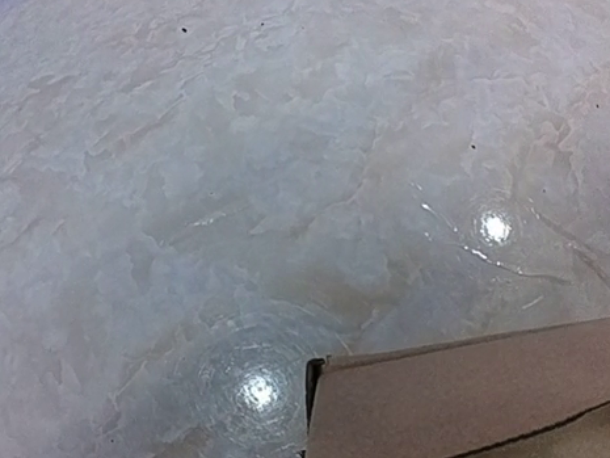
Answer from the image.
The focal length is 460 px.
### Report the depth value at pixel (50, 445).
around 0.208 m

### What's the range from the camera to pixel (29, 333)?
around 0.239 m

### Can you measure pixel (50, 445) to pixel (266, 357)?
around 0.133 m

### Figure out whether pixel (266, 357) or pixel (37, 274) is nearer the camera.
pixel (266, 357)

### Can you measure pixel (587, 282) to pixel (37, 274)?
around 0.323 m

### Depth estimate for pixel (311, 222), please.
around 0.251 m

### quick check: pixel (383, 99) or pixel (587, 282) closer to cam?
pixel (587, 282)

